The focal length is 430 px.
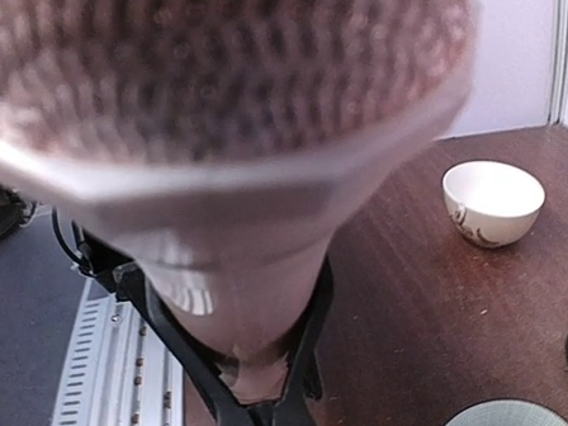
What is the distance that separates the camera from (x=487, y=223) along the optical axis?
407 millimetres

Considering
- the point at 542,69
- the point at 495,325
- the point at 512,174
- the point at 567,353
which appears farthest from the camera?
the point at 542,69

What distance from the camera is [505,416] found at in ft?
0.772

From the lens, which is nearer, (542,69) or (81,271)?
(81,271)

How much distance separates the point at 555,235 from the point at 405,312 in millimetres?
233

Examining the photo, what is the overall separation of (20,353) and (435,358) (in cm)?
42.5

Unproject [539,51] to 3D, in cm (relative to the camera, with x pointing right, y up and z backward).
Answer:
(48.8, 31.6, -68.9)

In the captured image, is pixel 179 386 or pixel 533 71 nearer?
pixel 179 386

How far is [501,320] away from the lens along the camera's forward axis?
363 mm

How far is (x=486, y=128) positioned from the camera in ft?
2.489

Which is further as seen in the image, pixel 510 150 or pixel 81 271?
pixel 510 150

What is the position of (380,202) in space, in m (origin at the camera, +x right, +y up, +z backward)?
(0.126, 0.015, -0.552)

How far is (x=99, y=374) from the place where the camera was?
0.365m

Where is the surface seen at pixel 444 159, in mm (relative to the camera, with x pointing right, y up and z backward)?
(247, 85, -631)

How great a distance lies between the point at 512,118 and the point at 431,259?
0.487 m

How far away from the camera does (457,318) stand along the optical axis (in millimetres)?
374

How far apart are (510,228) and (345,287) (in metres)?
0.183

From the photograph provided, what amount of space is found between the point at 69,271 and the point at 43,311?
72mm

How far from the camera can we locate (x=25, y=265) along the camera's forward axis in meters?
0.531

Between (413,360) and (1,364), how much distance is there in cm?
42.5

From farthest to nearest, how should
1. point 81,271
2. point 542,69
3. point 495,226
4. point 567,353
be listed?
1. point 542,69
2. point 81,271
3. point 495,226
4. point 567,353

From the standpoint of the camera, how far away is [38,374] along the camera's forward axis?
36.8cm

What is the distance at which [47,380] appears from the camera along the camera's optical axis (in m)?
0.360
